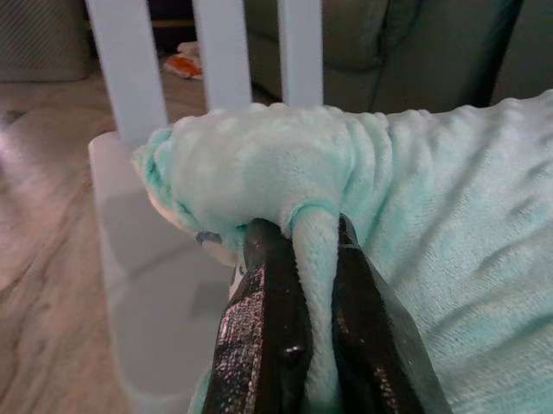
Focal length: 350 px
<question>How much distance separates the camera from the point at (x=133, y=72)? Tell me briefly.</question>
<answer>Roughly 12.5 inches from the viewpoint.</answer>
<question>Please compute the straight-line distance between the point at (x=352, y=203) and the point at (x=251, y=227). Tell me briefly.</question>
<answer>Estimated: 1.6 inches.</answer>
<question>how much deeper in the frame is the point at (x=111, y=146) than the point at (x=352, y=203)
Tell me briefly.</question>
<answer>Close to 8.3 inches.</answer>
